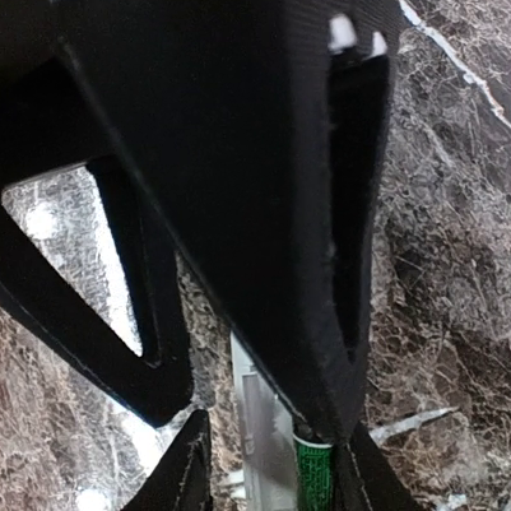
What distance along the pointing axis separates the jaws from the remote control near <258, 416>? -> about 6 mm
